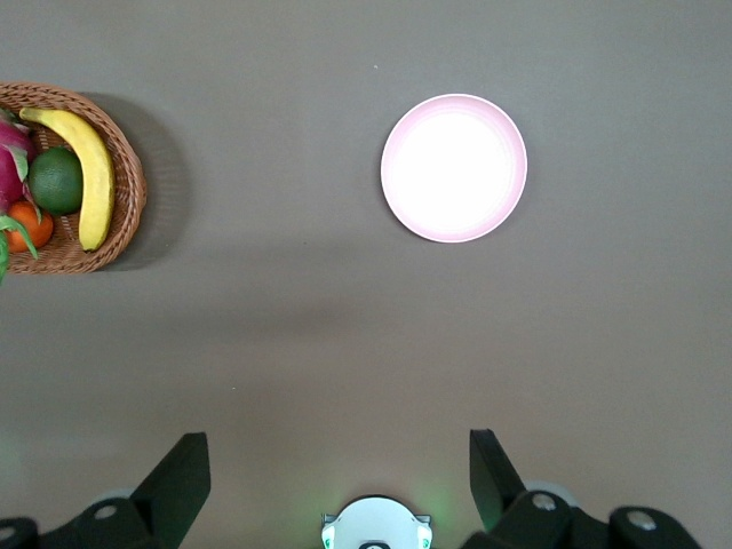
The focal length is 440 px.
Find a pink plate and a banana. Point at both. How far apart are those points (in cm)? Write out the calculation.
Pink plate: at (453, 160), depth ≈ 60.8 cm
Banana: at (74, 130), depth ≈ 55.6 cm
Difference in the image plane ≈ 49.0 cm
Depth difference = 60.8 − 55.6 = 5.2 cm
Distance = √(difference in the image plane² + depth difference²) = √(49.0² + 5.2²) = 49.3 cm
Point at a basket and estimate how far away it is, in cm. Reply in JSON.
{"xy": [62, 256], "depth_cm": 63.4}
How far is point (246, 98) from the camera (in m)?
0.609
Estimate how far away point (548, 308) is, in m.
0.658
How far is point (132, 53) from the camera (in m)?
0.602
